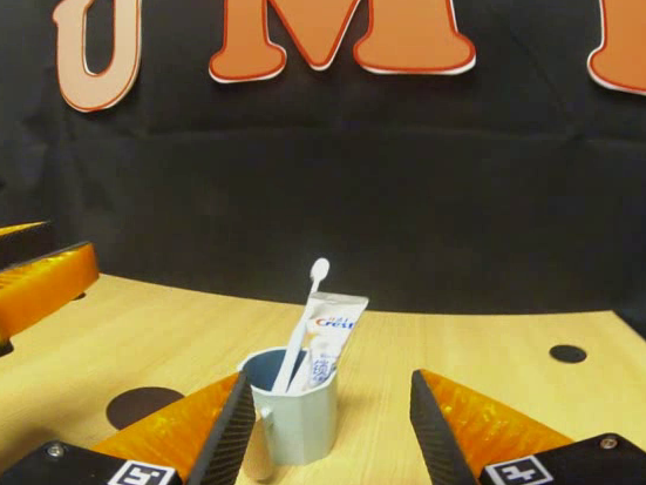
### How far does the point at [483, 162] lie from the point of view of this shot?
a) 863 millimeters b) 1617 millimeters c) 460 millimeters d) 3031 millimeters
c

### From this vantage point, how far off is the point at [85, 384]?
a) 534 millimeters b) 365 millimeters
b

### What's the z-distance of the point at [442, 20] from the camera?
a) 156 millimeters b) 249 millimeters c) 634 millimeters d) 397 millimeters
d

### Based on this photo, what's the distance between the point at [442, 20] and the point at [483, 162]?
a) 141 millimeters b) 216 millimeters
b

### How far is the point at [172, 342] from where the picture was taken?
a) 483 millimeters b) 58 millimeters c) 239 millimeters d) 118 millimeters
a

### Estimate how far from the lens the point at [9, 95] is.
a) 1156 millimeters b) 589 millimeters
b

